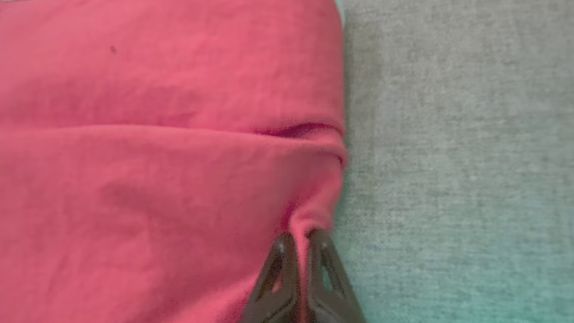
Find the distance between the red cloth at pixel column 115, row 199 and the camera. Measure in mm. Roughly 98 millimetres.
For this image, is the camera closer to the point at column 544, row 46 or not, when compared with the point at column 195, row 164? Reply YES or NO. NO
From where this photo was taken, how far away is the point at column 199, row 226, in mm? Approximately 98 millimetres.
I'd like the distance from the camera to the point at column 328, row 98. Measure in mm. 107 millimetres.
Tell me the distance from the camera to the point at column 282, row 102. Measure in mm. About 105 millimetres.
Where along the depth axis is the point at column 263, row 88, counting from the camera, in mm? The camera is 105 millimetres from the point at column 263, row 88.
